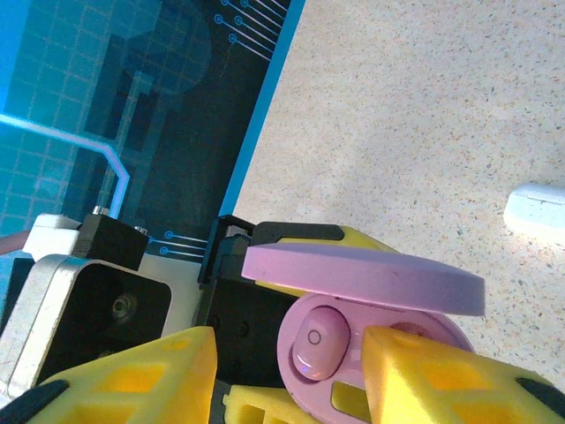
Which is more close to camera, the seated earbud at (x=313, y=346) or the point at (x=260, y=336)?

The seated earbud at (x=313, y=346)

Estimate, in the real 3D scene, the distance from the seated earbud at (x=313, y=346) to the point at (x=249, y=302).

2.4 inches

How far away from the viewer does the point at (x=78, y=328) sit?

3.8 inches

